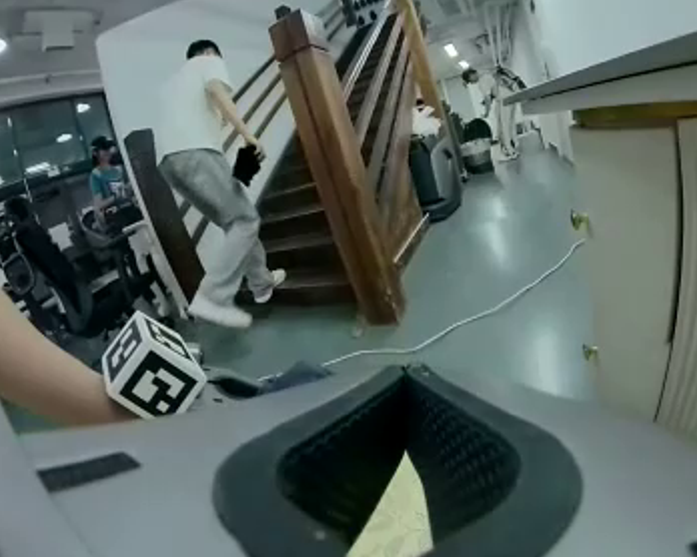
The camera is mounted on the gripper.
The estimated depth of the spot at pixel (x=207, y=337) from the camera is 1.78 meters.
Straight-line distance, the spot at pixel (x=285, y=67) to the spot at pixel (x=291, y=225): 1.17 meters.
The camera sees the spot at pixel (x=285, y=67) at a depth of 0.90 meters.
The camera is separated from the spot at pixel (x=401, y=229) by 1.75 meters.
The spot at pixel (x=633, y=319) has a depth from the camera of 0.25 meters.
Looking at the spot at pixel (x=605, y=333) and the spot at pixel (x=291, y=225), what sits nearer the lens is the spot at pixel (x=605, y=333).
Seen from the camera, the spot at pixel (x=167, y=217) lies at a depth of 1.76 meters.
